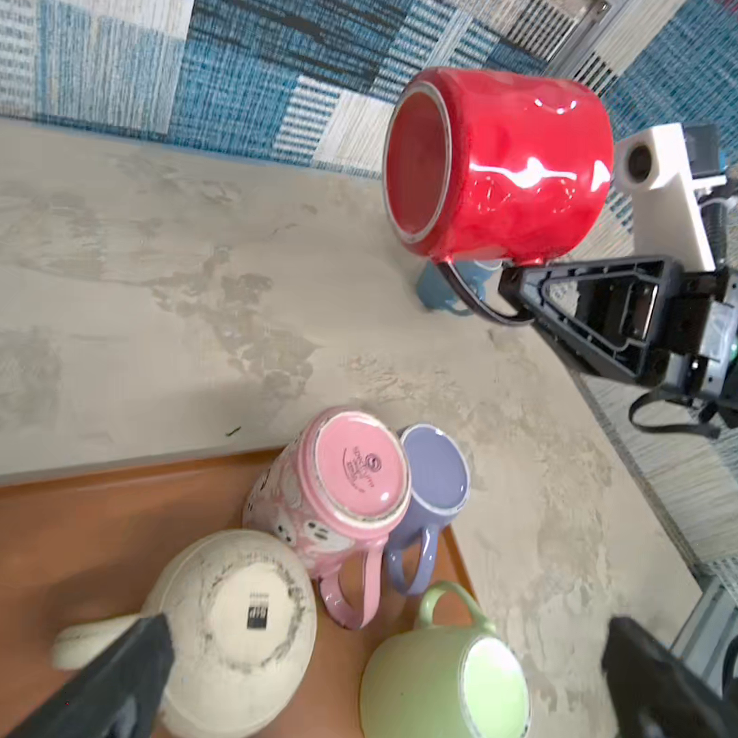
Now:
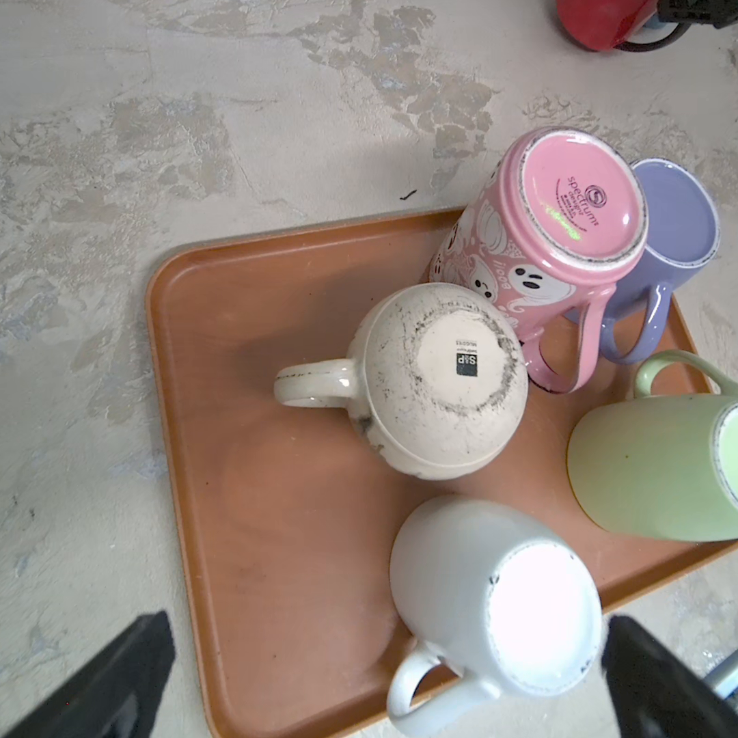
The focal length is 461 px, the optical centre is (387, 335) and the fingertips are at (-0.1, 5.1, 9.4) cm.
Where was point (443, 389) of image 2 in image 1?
[231, 646]
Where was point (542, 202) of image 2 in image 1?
[331, 469]
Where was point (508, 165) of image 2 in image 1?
[306, 438]
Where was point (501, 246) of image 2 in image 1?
[297, 502]
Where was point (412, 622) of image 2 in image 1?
out of view
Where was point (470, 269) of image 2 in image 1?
[274, 515]
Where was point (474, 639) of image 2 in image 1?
out of view
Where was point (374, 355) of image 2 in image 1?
[169, 612]
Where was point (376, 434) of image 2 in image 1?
[159, 700]
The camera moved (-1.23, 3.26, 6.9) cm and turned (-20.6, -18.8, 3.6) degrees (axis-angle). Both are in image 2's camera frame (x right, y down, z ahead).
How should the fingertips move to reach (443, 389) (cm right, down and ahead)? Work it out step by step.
In image 1: (231, 646)
Lens distortion: small, but non-square pixels can throw off triangulation
Depth by eye ≈ 21.7 cm
Right of the camera = (x - centre x) * depth / focal length = (443 - 387) * 21.7 / 461 = 2.6 cm
Down from the camera = (y - centre y) * depth / focal length = (389 - 335) * 21.7 / 461 = 2.5 cm
Offset = (right, down, depth) - fingertips = (2.6, 2.5, 21.7) - (-0.1, 5.1, 9.4) = (2.7, -2.6, 12.3) cm
Between the fingers? no
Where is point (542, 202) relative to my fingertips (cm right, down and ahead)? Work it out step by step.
In image 1: (331, 469)
Lens distortion: small, but non-square pixels can throw off triangulation
Depth by eye ≈ 22.7 cm
Right of the camera ≈ 7.7 cm
Down from the camera ≈ -6.2 cm
Offset = (right, down, depth) - fingertips = (7.7, -6.2, 22.7) - (-0.1, 5.1, 9.4) = (7.8, -11.3, 13.3) cm
Between the fingers? no
